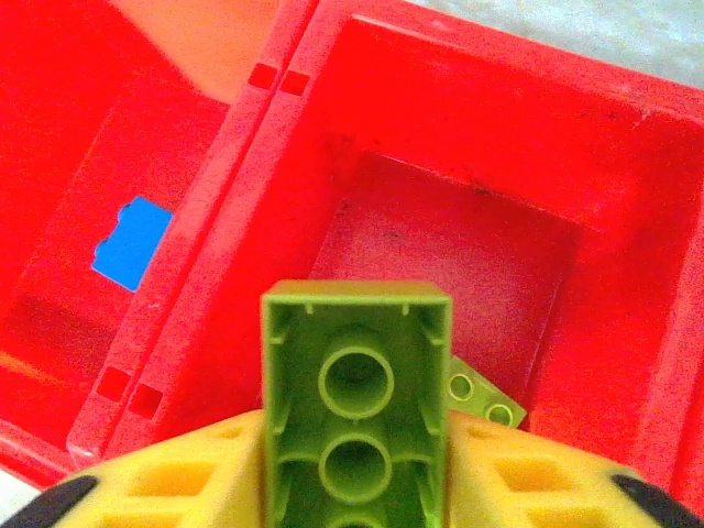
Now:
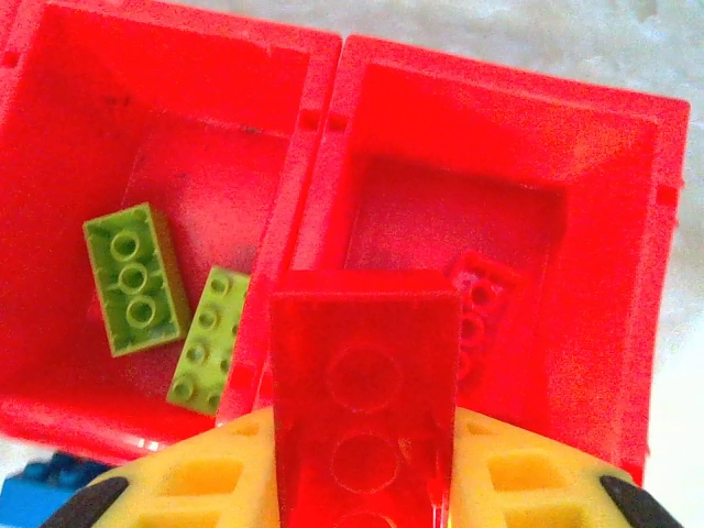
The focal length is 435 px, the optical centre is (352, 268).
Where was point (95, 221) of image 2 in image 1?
hidden
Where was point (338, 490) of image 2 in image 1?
moved
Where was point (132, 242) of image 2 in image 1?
hidden
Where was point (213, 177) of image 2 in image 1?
[430, 241]
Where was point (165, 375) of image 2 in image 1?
hidden
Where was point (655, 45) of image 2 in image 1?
out of view
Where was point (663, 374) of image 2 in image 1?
out of view
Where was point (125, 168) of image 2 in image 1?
[328, 216]
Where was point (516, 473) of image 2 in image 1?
on the gripper
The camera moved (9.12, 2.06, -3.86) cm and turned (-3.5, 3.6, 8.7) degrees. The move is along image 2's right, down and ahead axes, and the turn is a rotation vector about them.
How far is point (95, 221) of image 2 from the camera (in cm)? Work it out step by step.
In image 1: hidden, so can't triangulate
Estimated depth ~ 19.9 cm
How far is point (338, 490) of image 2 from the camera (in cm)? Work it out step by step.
In image 1: it moved, so can't triangulate
Estimated depth ~ 7.4 cm
